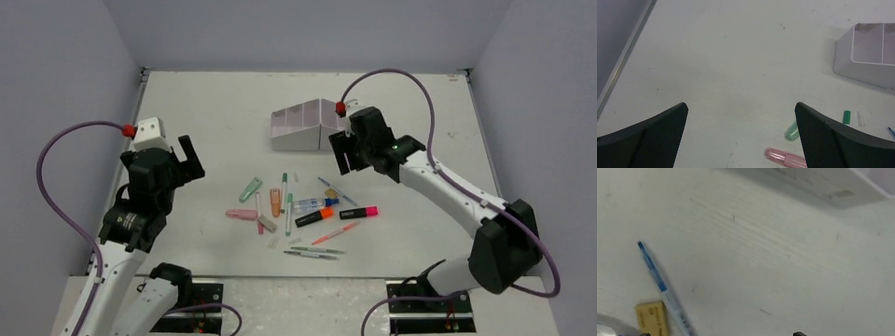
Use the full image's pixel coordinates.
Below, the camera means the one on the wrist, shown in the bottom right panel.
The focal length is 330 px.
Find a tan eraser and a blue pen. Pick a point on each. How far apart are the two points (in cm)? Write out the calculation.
Tan eraser: pixel (652, 320), depth: about 26.5 cm
Blue pen: pixel (678, 314), depth: about 27.3 cm
Difference across the image: about 2.0 cm
Depth difference = 27.3 - 26.5 = 0.8 cm
Straight-line distance = sqrt(difference across the image^2 + depth difference^2) = sqrt(2.0^2 + 0.8^2) = 2.2 cm
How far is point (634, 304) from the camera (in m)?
0.275
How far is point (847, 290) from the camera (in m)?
0.279
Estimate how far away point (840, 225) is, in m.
0.272
